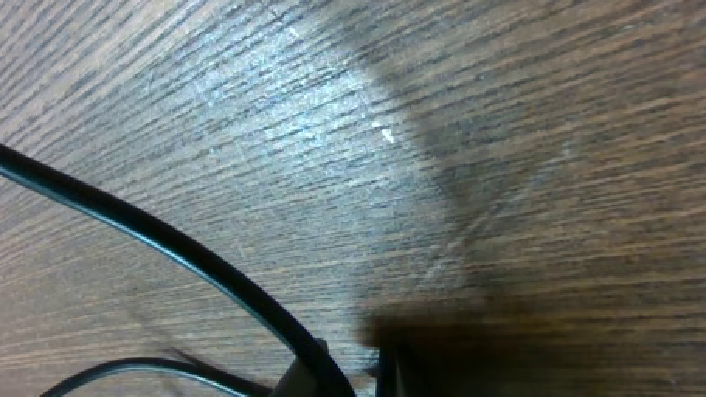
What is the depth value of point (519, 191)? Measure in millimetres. Approximately 75 millimetres
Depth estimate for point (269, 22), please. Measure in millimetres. Approximately 89 millimetres
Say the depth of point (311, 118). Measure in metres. Approximately 0.091 metres
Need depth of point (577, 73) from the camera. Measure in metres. Approximately 0.066 metres
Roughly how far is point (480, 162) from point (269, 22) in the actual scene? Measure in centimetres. Approximately 4.5 centimetres
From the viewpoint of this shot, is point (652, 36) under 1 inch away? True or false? False
